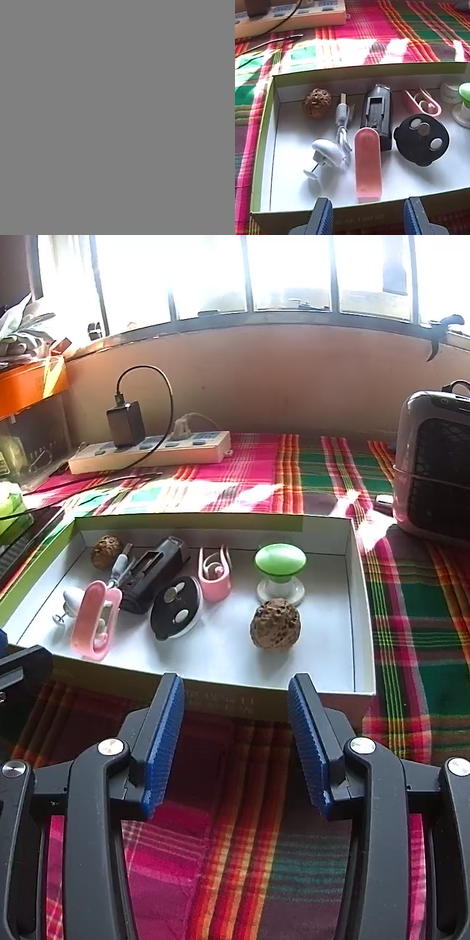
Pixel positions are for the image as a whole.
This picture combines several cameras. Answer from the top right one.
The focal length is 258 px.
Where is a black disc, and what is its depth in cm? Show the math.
Position in the image: (421, 139)
Edges: (403, 157), (439, 121)
Size in the image = √((439 − 403)² + (157 − 121)²) = 51 px
Real size ≈ 4.1 cm
Depth = focal length × real size / size in the image = 258 × 4.1 / 51 = 20.7 cm
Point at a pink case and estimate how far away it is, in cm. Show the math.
Position in the image: (368, 162)
Edges: (354, 165), (381, 164)
Size in the image = √((381 − 354)² + (165 − 164)²) = 27 px
Real size ≈ 1.8 cm
Depth = focal length × real size / size in the image = 258 × 1.8 / 27 = 17.2 cm
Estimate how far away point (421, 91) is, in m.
0.245
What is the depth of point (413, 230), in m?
0.097
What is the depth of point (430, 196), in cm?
15.1
